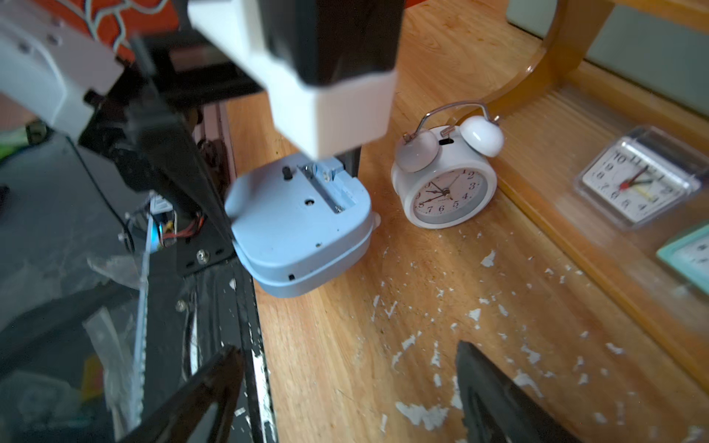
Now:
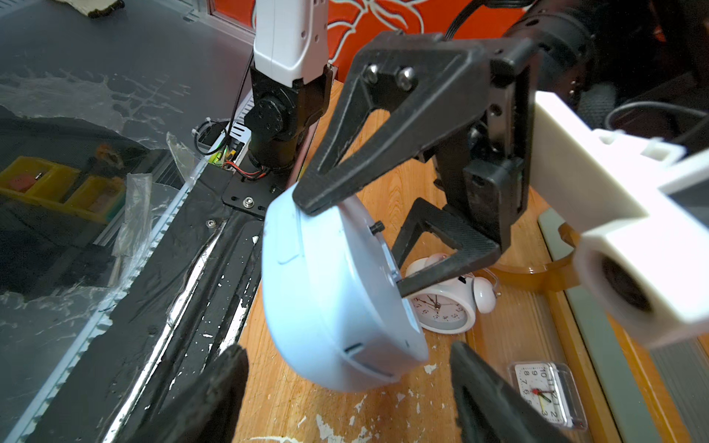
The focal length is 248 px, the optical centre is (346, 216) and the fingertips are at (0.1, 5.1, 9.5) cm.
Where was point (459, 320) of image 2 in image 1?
[481, 187]
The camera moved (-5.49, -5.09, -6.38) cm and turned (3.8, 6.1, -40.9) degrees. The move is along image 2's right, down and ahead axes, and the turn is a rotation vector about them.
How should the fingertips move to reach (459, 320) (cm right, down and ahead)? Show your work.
Match in image 1: (481, 187)
Lens distortion: small, but non-square pixels can throw off triangulation
Depth ≈ 30.0 cm
Right of the camera ≈ 13.6 cm
Down from the camera ≈ 11.8 cm
From the fingertips = (right, down, depth) − fingertips = (13.6, 11.8, 30.0) − (0.1, 5.1, 9.5) = (13.5, 6.7, 20.5) cm
Between the fingers? no
